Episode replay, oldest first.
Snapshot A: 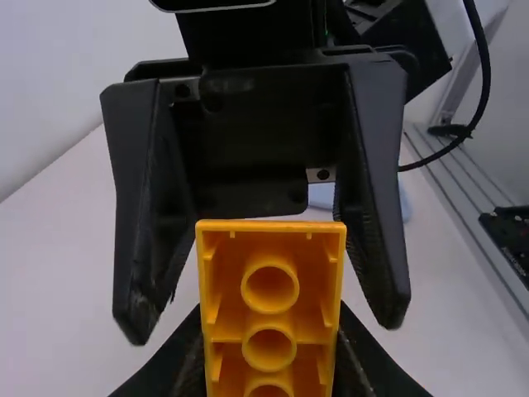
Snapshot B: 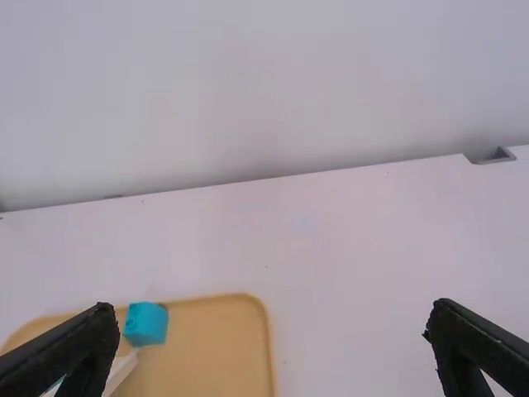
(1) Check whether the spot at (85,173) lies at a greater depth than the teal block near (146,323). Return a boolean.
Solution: True
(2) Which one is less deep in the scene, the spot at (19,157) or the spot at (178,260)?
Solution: The spot at (178,260)
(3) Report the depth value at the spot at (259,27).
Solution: 36.9 cm
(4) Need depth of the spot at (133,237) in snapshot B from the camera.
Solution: 42.9 cm
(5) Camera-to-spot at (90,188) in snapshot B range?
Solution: 50.5 cm
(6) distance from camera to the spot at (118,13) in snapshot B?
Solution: 34.8 cm
